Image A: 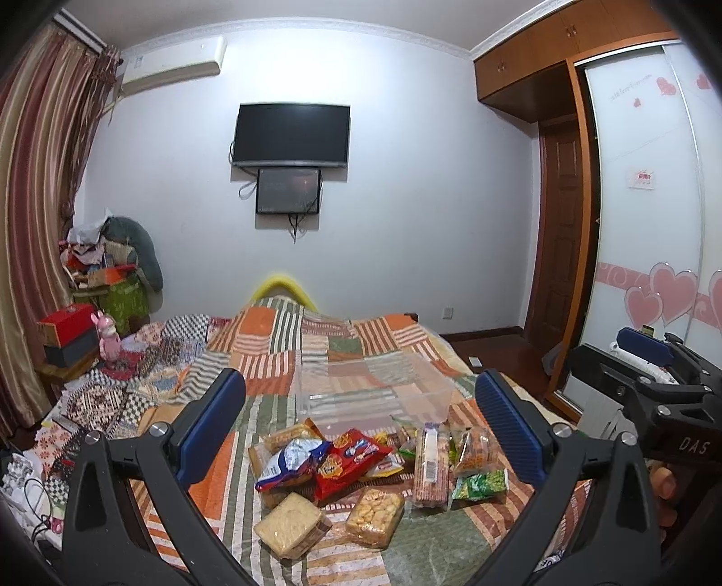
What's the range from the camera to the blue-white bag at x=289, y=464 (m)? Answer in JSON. {"value_m": 0.274}
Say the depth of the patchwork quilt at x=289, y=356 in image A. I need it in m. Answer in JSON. {"value_m": 0.776}
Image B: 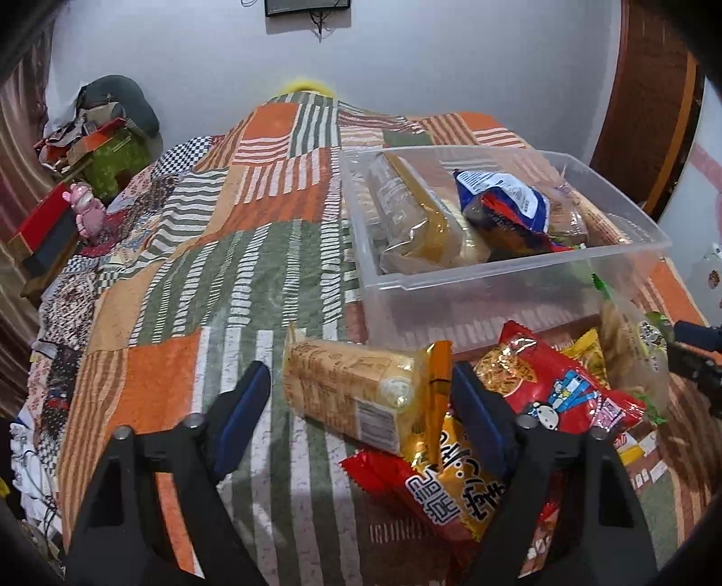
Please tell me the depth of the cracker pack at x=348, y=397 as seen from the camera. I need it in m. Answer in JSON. {"value_m": 0.107}
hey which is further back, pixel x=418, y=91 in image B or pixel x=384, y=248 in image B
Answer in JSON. {"value": "pixel x=418, y=91 in image B"}
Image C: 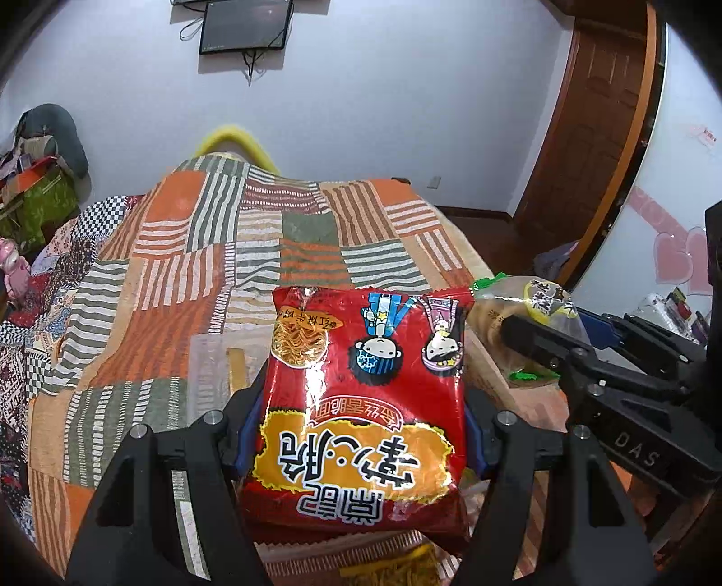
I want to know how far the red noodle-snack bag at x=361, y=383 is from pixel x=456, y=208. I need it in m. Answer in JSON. {"value_m": 2.074}
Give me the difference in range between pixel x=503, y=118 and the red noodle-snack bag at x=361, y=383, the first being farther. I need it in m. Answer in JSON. {"value_m": 1.365}
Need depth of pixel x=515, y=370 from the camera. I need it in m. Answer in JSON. {"value_m": 0.133}
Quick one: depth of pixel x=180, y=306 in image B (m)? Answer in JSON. {"value_m": 0.205}
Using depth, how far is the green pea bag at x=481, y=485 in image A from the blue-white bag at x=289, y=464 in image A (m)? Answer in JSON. {"value_m": 0.231}
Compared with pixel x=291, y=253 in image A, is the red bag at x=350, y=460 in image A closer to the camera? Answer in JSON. {"value": true}
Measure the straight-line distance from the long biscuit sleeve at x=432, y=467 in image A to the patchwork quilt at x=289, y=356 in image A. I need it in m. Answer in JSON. {"value_m": 0.579}
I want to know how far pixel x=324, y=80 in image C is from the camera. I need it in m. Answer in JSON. {"value_m": 1.059}
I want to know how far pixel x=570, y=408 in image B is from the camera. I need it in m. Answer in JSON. {"value_m": 0.084}
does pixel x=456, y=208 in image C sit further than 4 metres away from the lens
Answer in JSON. {"value": false}
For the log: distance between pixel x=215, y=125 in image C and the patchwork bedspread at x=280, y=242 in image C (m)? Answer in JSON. {"value_m": 1.087}
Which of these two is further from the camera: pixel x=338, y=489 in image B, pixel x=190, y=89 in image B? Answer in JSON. {"value": "pixel x=190, y=89 in image B"}
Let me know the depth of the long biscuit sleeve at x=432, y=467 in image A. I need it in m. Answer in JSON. {"value_m": 0.280}
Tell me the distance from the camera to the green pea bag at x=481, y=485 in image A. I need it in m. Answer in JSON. {"value_m": 0.250}
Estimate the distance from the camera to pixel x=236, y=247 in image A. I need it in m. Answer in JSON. {"value_m": 1.637}
